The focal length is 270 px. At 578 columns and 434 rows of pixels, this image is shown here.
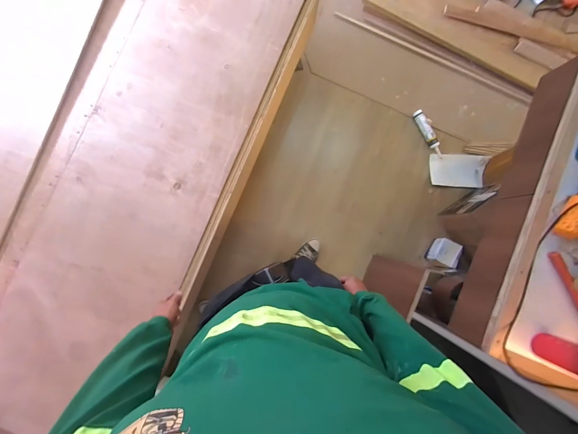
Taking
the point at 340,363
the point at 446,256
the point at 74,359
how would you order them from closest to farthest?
the point at 340,363 → the point at 74,359 → the point at 446,256

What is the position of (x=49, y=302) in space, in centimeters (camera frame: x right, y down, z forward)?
(-87.1, 30.9, 98.9)

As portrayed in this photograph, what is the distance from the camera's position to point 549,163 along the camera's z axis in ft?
2.308

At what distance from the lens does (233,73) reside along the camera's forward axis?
1.022 meters

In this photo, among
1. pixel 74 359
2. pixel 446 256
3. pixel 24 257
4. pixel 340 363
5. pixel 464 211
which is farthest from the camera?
pixel 446 256

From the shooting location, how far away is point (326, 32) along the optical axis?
4.660 feet

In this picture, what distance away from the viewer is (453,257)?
1.326m

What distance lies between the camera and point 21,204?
1.023 meters

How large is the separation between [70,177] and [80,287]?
41.8cm

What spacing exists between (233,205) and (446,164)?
3.664 ft

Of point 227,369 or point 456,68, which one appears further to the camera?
point 456,68

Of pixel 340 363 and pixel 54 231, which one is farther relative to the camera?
pixel 54 231

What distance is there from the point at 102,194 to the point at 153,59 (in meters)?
0.548

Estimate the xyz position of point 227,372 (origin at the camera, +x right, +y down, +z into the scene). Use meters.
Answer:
(-0.064, 0.161, 0.283)

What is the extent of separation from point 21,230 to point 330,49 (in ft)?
5.220

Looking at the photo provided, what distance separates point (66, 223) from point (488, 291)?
1.415 m

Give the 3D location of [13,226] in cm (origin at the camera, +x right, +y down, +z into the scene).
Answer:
(-102.7, 3.7, 101.7)

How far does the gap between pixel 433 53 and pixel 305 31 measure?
2.589ft

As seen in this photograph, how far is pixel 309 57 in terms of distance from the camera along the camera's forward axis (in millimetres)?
1432

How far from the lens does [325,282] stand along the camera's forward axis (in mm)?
705

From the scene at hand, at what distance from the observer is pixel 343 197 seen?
1.447 meters

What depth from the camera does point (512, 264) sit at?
702mm

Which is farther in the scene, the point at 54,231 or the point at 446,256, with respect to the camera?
the point at 446,256
